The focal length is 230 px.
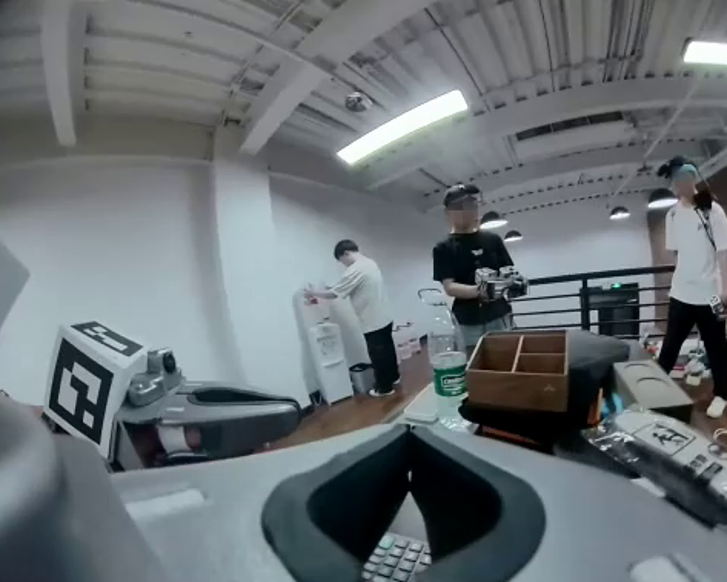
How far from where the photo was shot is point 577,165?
2.640 m

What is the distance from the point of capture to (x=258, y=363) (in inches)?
79.27

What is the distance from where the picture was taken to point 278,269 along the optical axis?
2295mm

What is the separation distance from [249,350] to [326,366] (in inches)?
31.85

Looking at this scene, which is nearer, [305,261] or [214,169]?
[214,169]

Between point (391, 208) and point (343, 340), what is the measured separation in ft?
7.976

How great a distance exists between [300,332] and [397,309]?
1.764m

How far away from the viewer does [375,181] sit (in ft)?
10.953

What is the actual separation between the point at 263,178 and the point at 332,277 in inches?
54.67

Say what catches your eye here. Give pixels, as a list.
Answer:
- calculator (391, 570)

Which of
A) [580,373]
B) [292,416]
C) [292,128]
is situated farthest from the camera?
[292,128]

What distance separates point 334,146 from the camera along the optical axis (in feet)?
9.175

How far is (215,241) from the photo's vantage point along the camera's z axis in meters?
1.977

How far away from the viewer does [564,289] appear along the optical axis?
4375mm

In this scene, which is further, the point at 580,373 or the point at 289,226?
the point at 289,226

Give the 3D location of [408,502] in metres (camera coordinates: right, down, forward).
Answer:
(0.062, 0.376, 0.309)

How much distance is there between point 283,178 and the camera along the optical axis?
2.677 meters

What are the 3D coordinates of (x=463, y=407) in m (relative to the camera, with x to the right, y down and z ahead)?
(0.202, 0.244, 0.414)
